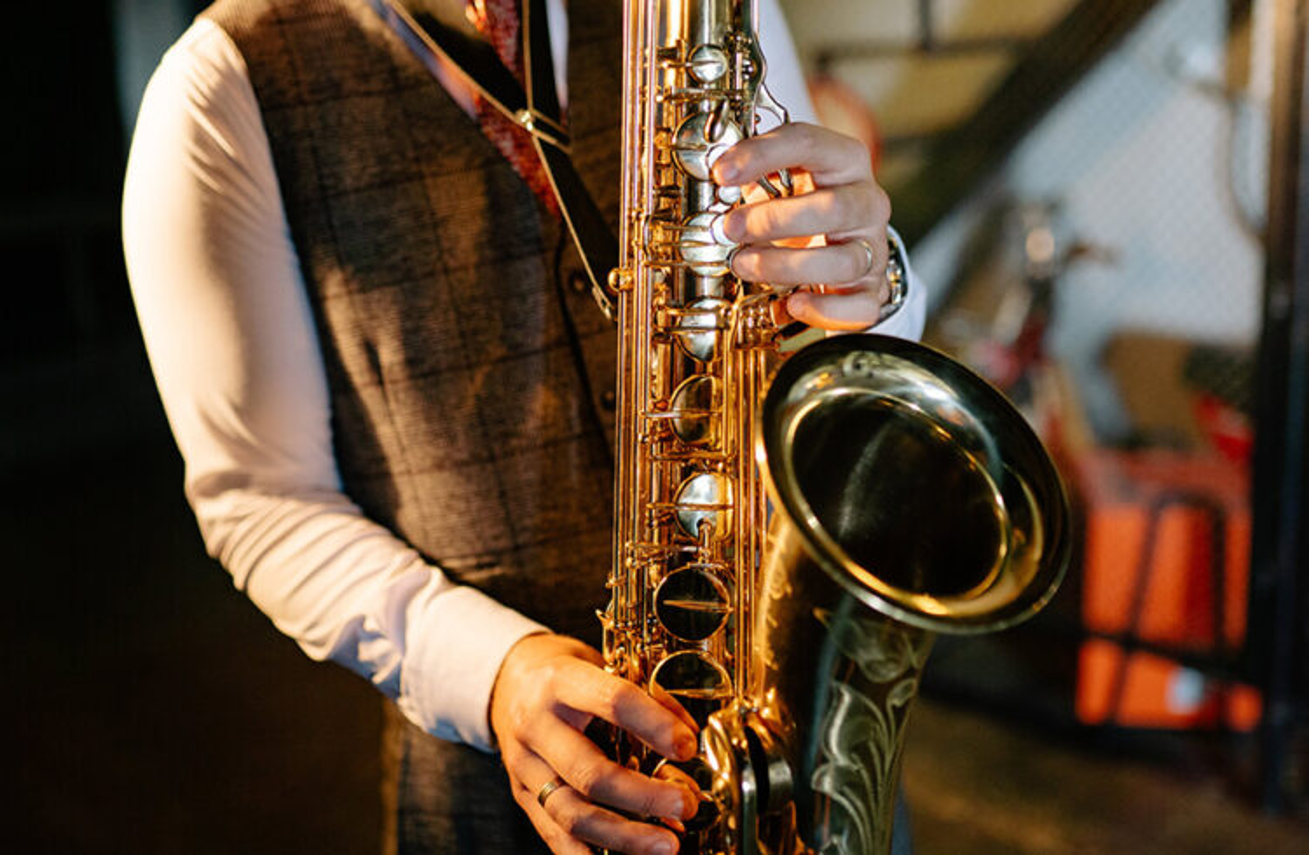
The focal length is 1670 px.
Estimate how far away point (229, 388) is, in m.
0.980
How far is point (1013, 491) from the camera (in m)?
0.938
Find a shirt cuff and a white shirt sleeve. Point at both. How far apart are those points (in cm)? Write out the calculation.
Shirt cuff: pixel (458, 663), depth ≈ 96.5 cm
White shirt sleeve: pixel (280, 409), depth ≈ 99.7 cm
Gap in the image plane ≈ 18.4 cm
Depth gap = 99.7 − 96.5 = 3.2 cm
Straight-line distance = √(gap in the image plane² + depth gap²) = √(18.4² + 3.2²) = 18.7 cm
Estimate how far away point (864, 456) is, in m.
0.963
